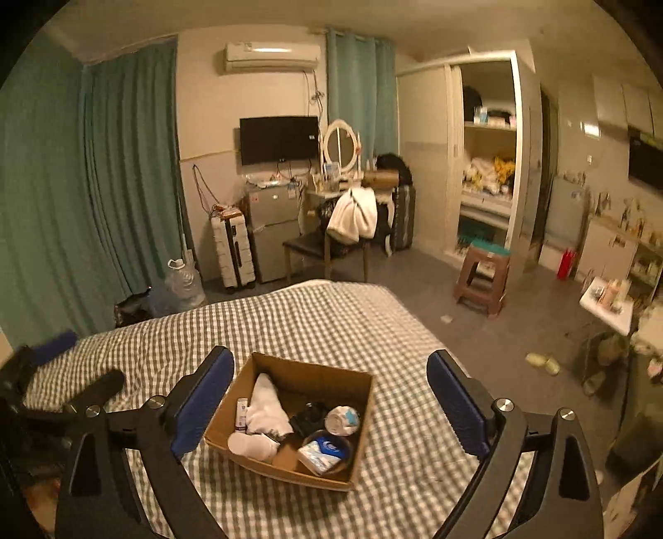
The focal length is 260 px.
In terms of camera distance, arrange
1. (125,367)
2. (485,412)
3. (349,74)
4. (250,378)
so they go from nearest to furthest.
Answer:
1. (485,412)
2. (250,378)
3. (125,367)
4. (349,74)

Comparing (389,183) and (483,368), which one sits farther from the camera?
(389,183)

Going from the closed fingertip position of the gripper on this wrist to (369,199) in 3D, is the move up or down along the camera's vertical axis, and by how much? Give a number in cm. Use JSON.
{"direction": "up", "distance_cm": 47.6}

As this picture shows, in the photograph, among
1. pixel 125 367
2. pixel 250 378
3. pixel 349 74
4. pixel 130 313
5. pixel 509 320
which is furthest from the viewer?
pixel 349 74

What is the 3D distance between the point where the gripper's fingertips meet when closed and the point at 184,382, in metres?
0.075

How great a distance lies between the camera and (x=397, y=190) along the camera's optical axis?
7.717 feet

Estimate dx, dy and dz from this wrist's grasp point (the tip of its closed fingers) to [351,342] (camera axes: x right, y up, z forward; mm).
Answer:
(46, -112, 451)

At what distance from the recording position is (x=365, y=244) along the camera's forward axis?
4.685ft

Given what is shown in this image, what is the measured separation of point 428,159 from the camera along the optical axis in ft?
7.333

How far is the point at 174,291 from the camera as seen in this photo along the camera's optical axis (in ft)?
5.123

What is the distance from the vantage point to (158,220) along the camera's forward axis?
6.099 ft

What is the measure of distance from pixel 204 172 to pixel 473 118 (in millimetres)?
2487

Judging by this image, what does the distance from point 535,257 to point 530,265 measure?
0.145m

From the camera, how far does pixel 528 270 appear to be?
7.114 feet

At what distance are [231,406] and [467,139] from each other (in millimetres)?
2599

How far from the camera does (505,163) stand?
1.733m

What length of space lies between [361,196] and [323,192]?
89.3 centimetres

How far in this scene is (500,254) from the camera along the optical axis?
4.821 feet

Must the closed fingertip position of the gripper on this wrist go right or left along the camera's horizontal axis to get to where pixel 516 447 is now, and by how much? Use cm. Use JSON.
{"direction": "right", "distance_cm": 5.6}

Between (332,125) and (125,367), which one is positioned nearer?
(125,367)

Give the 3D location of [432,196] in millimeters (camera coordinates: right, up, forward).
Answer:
(1026, 832, 2350)

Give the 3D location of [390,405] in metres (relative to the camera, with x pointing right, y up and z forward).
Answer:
(0.110, -0.235, 0.424)

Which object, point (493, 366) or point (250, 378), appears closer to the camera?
point (250, 378)

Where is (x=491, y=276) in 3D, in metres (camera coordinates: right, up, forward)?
(1.289, 0.016, 1.769)

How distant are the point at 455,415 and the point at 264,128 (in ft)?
7.697

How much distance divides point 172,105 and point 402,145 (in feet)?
7.669

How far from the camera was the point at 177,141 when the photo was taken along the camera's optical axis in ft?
5.403
